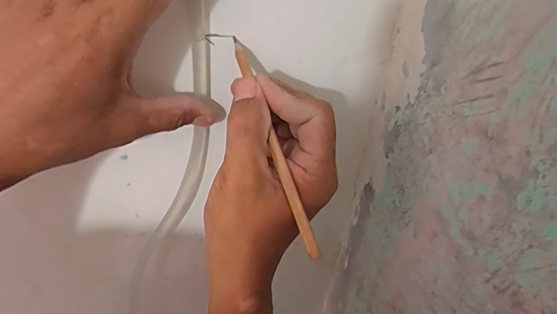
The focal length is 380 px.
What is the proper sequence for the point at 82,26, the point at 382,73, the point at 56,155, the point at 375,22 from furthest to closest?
the point at 382,73 > the point at 375,22 > the point at 56,155 > the point at 82,26

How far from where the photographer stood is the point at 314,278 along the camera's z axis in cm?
48.6

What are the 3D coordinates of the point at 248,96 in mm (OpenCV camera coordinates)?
(-18, -37, 231)

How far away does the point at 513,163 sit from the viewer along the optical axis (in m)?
0.204

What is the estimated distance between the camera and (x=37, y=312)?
15.51 inches

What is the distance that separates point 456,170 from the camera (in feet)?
0.811

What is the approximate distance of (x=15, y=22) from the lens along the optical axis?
181 mm

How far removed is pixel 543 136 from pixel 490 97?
0.123ft

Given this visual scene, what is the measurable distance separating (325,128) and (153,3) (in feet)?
0.381

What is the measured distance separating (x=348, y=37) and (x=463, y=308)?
0.678 ft

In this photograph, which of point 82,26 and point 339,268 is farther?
point 339,268

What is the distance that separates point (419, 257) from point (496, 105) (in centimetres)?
14.1

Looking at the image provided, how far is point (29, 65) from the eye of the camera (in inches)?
7.04

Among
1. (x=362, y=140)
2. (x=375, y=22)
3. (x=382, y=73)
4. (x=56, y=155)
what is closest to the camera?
(x=56, y=155)

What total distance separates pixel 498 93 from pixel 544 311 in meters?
0.117

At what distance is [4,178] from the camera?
190 mm

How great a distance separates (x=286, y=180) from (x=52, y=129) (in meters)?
0.126

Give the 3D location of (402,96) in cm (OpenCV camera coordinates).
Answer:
(9.5, -4.6, 29.1)

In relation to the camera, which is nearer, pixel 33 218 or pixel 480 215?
pixel 480 215

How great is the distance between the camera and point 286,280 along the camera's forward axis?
1.541 feet

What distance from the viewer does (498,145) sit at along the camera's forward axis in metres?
0.212

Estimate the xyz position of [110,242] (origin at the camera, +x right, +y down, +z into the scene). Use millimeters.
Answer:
(-156, 79, 355)

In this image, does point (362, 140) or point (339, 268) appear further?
point (339, 268)
